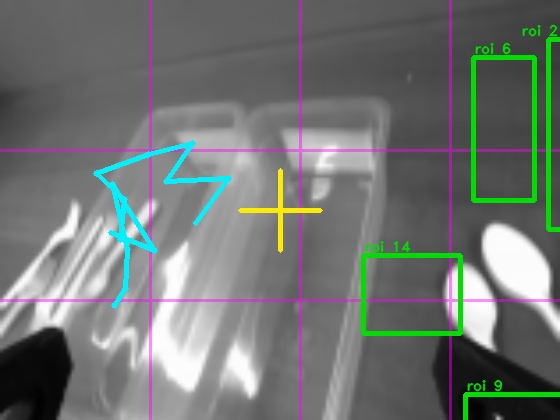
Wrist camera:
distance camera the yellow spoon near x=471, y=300 That's 30.1 centimetres.
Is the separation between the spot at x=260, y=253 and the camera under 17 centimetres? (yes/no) No
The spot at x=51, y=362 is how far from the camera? Roughly 8.3 centimetres from the viewpoint.
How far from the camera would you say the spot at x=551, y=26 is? I'd estimate 43.9 centimetres.
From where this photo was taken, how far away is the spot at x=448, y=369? The camera is 9.3 centimetres from the spot at x=448, y=369.
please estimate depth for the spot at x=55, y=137 About 66.6 centimetres from the camera.
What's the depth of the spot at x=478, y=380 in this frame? Depth: 8.1 centimetres.
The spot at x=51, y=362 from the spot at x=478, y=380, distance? roughly 9.3 centimetres
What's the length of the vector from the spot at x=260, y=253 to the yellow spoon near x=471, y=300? Best guess: 19.0 centimetres.
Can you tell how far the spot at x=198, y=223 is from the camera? That's 31.0 centimetres.
